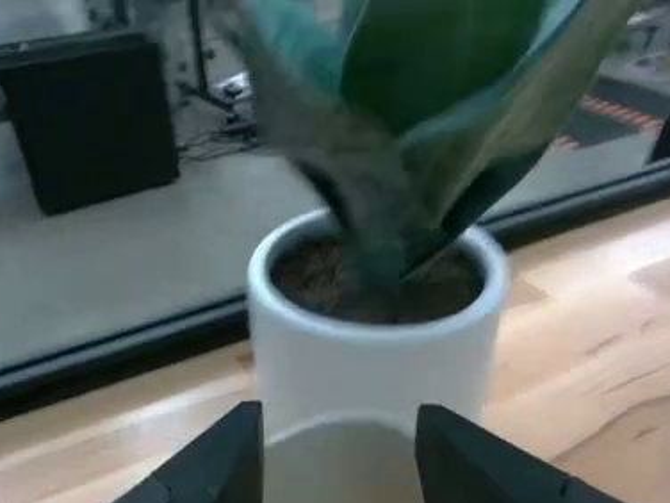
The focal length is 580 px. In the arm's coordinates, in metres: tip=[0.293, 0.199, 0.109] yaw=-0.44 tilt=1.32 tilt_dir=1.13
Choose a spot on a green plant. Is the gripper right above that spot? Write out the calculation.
Green plant: pixel (371, 338)
Going straight down, the gripper lands: below the image
Gap right in the image: about 0.016 m
Gap up in the image: about 0.073 m
Image right, in the arm's axes = (cos(yaw), sin(yaw)) = (cos(-0.44), sin(-0.44)) = (0.905, -0.426)
Image up, in the arm's axes = (-sin(yaw), cos(yaw)) = (0.426, 0.905)
Move = gap right * image right + gap up * image up = 0.016 * (0.905, -0.426) + 0.073 * (0.426, 0.905) = (0.046, 0.059) m
Target = tip + move = (0.293, 0.199) + (0.046, 0.059) = (0.339, 0.258) m
Length of the move = sqrt(0.046^2 + 0.059^2) = 0.075 m
Lined up (within 0.02 m)? 0.075 >= 0.02, so no
